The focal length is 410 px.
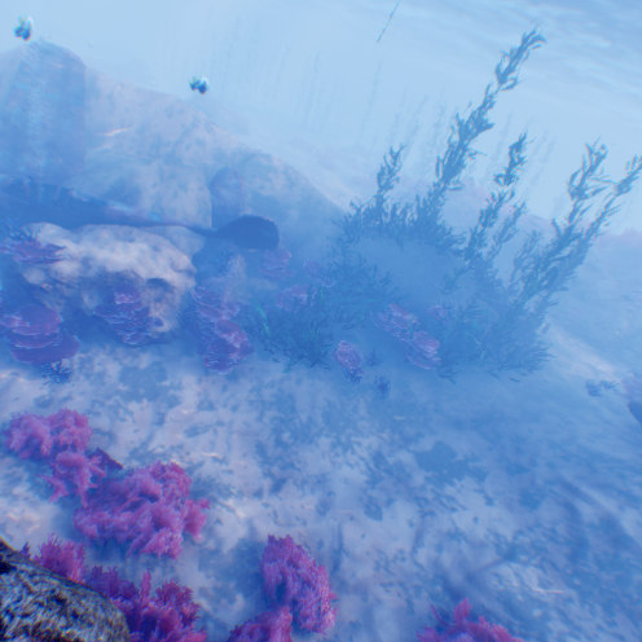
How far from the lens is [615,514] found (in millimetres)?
8111

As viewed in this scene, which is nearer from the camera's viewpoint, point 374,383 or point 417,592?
point 417,592

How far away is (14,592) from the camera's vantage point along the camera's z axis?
101 inches

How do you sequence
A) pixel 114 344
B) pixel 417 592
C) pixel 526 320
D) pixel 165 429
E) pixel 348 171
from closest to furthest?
1. pixel 417 592
2. pixel 165 429
3. pixel 114 344
4. pixel 526 320
5. pixel 348 171

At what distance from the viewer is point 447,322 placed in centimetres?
1370

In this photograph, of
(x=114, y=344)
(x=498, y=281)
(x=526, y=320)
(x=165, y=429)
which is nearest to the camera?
(x=165, y=429)

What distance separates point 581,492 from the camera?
8.74m

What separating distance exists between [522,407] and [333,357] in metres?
5.52

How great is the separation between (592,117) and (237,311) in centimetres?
6691

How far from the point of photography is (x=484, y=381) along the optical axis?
12527mm

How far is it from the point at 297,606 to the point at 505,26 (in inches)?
1452

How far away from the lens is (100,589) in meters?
5.45

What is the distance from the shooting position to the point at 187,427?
386 inches

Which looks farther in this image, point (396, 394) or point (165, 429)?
point (396, 394)

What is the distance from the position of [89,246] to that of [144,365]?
128 inches

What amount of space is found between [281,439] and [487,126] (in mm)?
11582

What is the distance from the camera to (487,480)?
9367 millimetres

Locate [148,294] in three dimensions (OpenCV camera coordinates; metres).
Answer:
(-4.55, -0.69, 10.96)

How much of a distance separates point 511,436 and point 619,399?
588cm

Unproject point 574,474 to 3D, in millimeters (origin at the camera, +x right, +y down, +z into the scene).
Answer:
(5712, 3469, 9253)

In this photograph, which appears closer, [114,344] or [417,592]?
[417,592]

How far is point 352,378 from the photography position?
38.8 ft

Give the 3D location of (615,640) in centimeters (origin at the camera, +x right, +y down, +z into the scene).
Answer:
(458, 497, 632)
